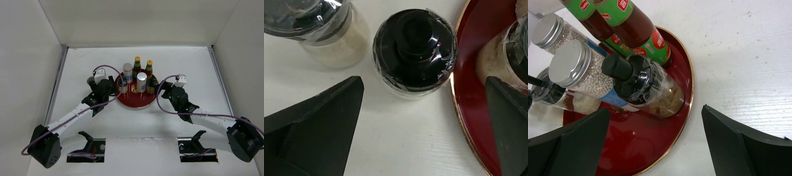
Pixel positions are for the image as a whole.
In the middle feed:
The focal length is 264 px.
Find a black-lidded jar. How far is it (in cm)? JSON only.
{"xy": [414, 50], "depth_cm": 14.2}
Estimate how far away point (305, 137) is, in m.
0.085
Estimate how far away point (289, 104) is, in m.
0.260
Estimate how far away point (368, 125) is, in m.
0.264
